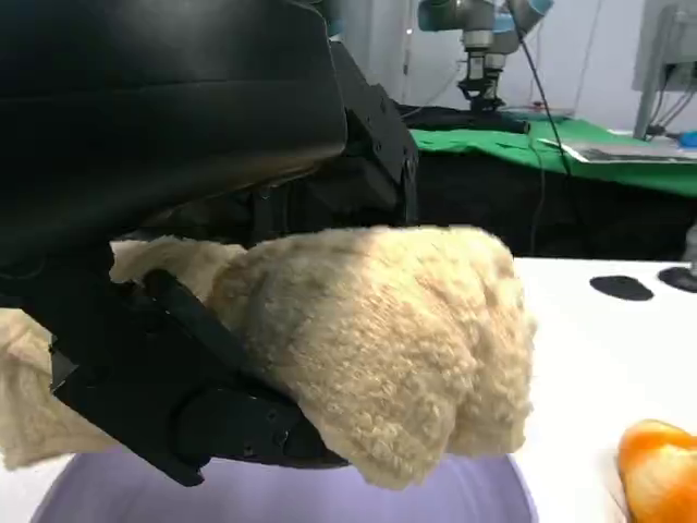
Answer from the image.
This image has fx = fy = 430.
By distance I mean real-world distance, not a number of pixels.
Query: Please estimate how far the spot at pixel (x=608, y=227) lies from the spot at pixel (x=598, y=34).
Result: My estimate is 1362 millimetres.
Query: Compute the norm of the vector from the fruit @ (x=659, y=479) to the fluffy towel @ (x=381, y=339).
Result: 166 millimetres or so.
Query: Depth difference? the spot at pixel (x=616, y=258) vs. the fluffy towel @ (x=381, y=339).
Result: About 610 millimetres further away.
Query: How far does the fruit @ (x=659, y=479) lie from the point of view of this shot?
Result: Approximately 175 millimetres.
Query: distance from camera to the spot at pixel (x=302, y=406)?
Result: About 90 millimetres from the camera.
Query: How far does the camera sit from the spot at pixel (x=608, y=227)?
Result: That's 687 millimetres.
Query: The spot at pixel (x=598, y=34) and the spot at pixel (x=626, y=187): which of them is farther from the lens?
Result: The spot at pixel (x=598, y=34), it's more distant.
